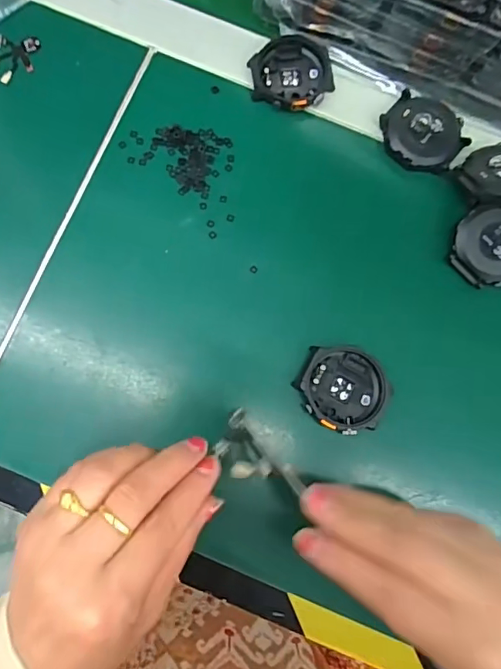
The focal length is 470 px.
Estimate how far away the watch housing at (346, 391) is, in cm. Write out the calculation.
Edges: (291, 385), (388, 384)
Actual span ≈ 5.8 cm
Span in the image = √((388 − 291)² + (385 − 384)²) = 97 px
Distance from the camera = focal length × actual span / span in the image = 470 × 5.8 / 97 = 28.1 cm
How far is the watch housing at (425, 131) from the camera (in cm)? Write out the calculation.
Edges: (385, 112), (448, 168)
Actual span ≈ 5.5 cm
Span in the image = √((448 − 385)² + (168 − 112)²) = 84 px
Distance from the camera = focal length × actual span / span in the image = 470 × 5.5 / 84 = 30.8 cm
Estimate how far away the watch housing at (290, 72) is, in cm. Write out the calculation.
Edges: (247, 66), (331, 66)
Actual span ≈ 5.6 cm
Span in the image = 331 − 247 = 84 px
Distance from the camera = focal length × actual span / span in the image = 470 × 5.6 / 84 = 31.3 cm
